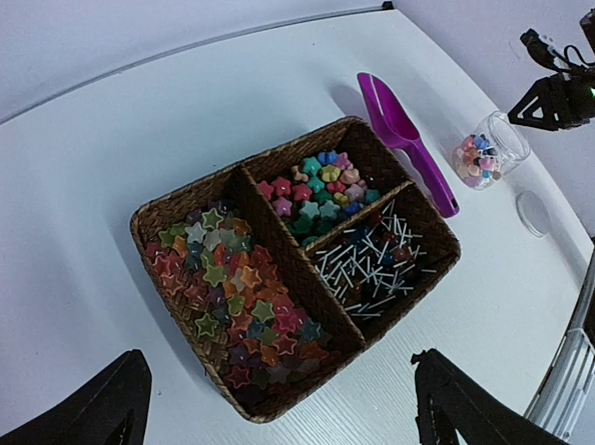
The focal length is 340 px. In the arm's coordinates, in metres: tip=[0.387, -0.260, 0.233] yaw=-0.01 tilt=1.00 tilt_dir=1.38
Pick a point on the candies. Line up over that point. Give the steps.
Candies: at (225, 276)
Where the gripper would land: (216, 376)
Gap right in the picture ≈ 0.003 m
Gap up in the picture ≈ 0.093 m
Picture right, in the arm's axes = (cos(yaw), sin(yaw)) = (cos(-0.01), sin(-0.01)) = (1.000, -0.010)
Picture up, in the arm's axes = (-sin(yaw), cos(yaw)) = (0.010, 1.000)
Move = gap right · picture right + gap up · picture up = 0.003 · (1.000, -0.010) + 0.093 · (0.010, 1.000) = (0.004, 0.093) m
Target = tip + move = (0.387, -0.260) + (0.004, 0.093) = (0.391, -0.167) m
Distance to move = √(0.004² + 0.093²) = 0.093 m
Lined up before moving (within 0.02 m)? 0.093 ≥ 0.02, so no
